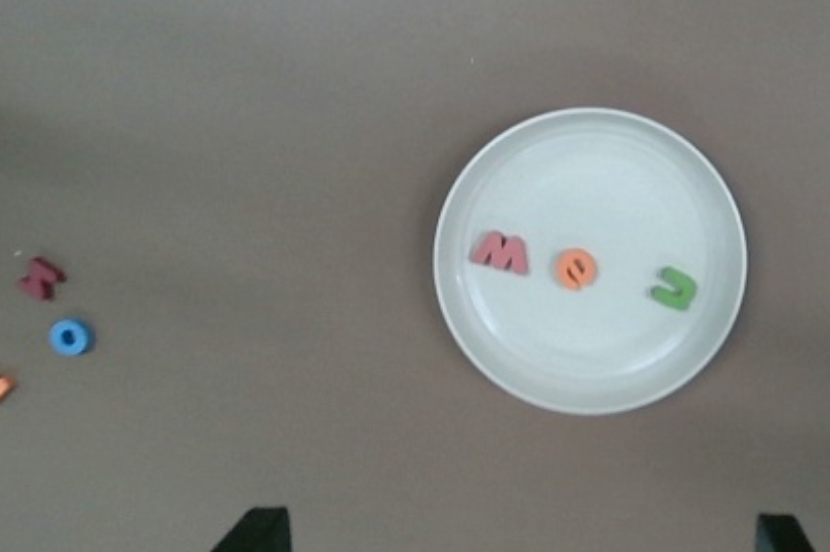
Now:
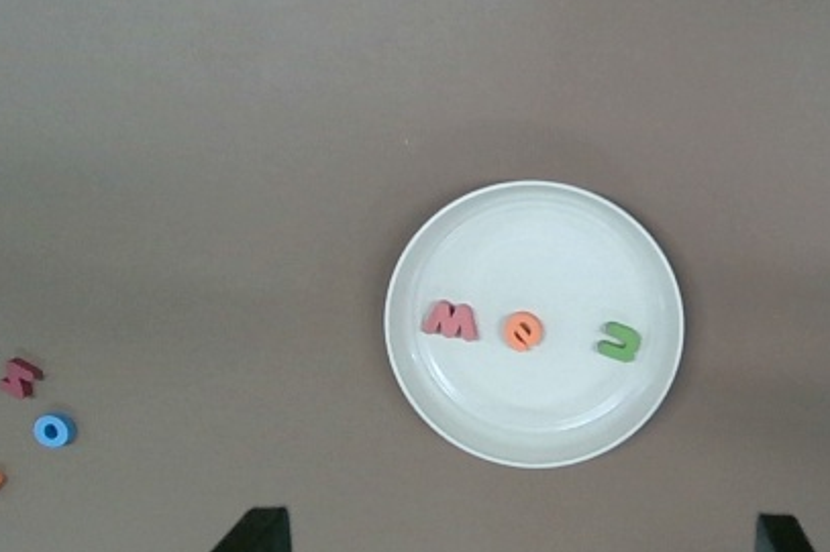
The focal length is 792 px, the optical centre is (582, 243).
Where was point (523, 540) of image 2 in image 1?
[553, 491]
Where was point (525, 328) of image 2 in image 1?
[578, 266]
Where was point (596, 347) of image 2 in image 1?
[650, 292]
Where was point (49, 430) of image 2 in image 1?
[67, 336]
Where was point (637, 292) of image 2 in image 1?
[698, 237]
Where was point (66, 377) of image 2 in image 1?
[89, 281]
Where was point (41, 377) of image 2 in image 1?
[63, 279]
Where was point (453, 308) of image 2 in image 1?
[505, 240]
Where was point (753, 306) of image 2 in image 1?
[816, 262]
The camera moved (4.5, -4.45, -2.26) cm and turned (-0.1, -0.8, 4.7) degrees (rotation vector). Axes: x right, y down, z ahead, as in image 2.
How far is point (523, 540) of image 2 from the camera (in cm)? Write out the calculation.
Match in image 1: (553, 491)
Lens distortion: small
Without the rotation = (553, 491) rotated by (0.1, 0.8, -4.7) degrees = (584, 491)
Shift in x = 584 - 523 = 61 px
Pixels from centre = 584 - 582 = 2 px
Depth = (focal length · move right - pixels from centre · move ahead) / shift = (792 · 4.5 - 2 · (-2.26)) / 61 = (3564 - (-4.52)) / 61 = 3568.52 / 61 = 58.5 cm
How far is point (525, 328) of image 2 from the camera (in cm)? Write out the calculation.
Match in image 1: (578, 266)
Lens distortion: small
Without the rotation = (578, 266) rotated by (0.1, 0.8, -4.7) degrees = (591, 264)
Shift in x = 591 - 525 = 66 px
Pixels from centre = 591 - 582 = 9 px
Depth = (focal length · move right - pixels from centre · move ahead) / shift = (792 · 4.5 - 9 · (-2.26)) / 66 = (3564 - (-20.34)) / 66 = 3584.34 / 66 = 54.3 cm
